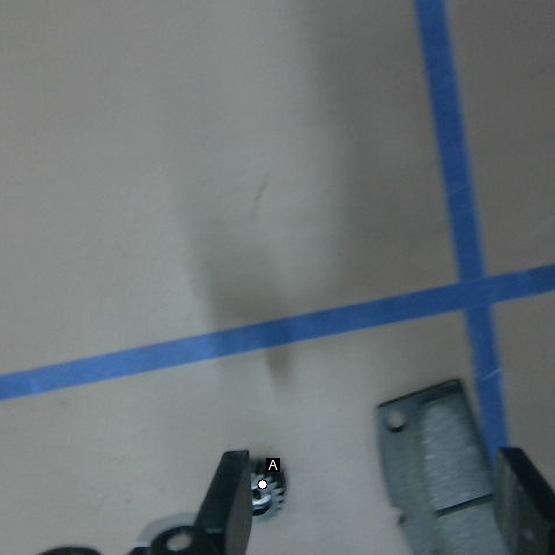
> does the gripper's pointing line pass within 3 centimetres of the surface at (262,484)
No
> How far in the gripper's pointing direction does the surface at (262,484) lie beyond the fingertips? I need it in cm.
4.5
